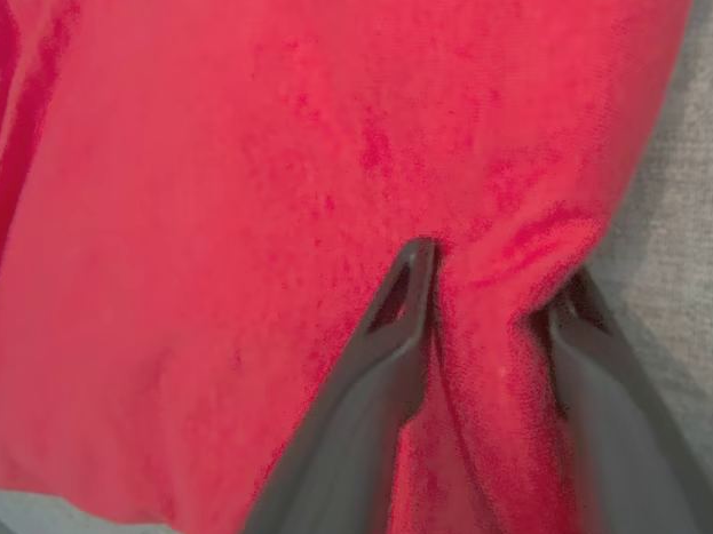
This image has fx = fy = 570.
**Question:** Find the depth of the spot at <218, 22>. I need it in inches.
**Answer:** 5.0 inches

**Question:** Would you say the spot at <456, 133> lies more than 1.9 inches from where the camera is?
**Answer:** Yes

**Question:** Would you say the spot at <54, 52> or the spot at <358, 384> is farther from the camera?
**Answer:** The spot at <54, 52>

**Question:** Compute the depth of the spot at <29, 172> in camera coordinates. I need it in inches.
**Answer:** 6.9 inches

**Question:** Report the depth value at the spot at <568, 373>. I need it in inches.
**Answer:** 3.0 inches

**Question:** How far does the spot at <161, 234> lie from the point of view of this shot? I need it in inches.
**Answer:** 5.4 inches

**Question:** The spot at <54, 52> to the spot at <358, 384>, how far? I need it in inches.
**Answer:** 5.6 inches

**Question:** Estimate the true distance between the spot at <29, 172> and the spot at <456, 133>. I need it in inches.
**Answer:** 5.3 inches

